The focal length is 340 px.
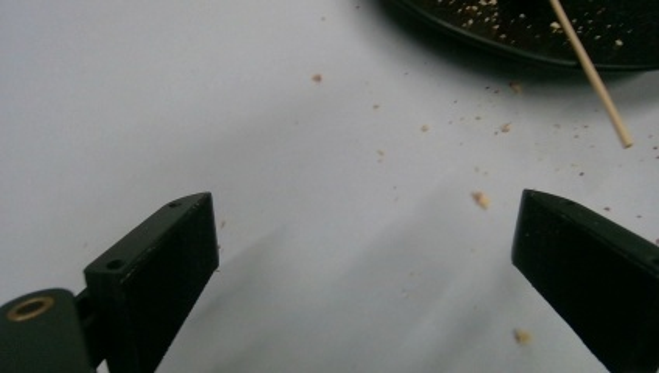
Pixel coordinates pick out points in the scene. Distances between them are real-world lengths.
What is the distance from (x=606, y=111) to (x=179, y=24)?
218mm

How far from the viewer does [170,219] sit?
0.074 meters

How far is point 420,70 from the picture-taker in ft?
0.554

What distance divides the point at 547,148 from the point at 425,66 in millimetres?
69

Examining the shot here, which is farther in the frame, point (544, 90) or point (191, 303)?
point (544, 90)

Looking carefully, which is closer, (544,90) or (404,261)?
(404,261)

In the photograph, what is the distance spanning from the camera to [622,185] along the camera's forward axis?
13.9cm

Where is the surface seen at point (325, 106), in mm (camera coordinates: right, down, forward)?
(-2, -37, 154)

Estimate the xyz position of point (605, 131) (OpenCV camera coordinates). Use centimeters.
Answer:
(12.7, -2.6, 15.4)

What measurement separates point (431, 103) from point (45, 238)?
16.4 cm

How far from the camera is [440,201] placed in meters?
0.132

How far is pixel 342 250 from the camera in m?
0.120

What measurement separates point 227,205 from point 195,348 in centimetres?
4.9

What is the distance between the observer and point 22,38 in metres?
0.170

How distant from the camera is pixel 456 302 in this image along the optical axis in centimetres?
11.3

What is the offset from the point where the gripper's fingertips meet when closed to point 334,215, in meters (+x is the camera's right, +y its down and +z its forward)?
(-0.008, 0.003, 0.014)

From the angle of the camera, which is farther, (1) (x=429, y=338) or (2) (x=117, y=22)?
(2) (x=117, y=22)

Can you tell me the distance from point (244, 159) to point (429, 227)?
0.256ft

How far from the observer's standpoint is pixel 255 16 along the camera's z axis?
186 millimetres

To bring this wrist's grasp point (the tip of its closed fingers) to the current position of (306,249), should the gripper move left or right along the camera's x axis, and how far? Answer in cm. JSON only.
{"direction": "left", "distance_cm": 1.8}

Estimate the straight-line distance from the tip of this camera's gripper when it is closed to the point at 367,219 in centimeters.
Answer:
1.5

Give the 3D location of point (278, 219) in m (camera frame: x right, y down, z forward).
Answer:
(-0.019, 0.012, 0.125)

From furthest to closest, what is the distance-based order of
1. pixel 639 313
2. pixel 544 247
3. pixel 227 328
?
pixel 227 328
pixel 544 247
pixel 639 313

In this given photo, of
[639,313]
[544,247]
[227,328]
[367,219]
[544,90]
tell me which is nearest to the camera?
[639,313]

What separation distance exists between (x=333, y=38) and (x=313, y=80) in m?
0.034

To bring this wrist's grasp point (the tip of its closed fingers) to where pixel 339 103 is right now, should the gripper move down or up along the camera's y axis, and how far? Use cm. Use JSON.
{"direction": "up", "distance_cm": 4.6}

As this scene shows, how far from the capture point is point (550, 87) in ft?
0.548
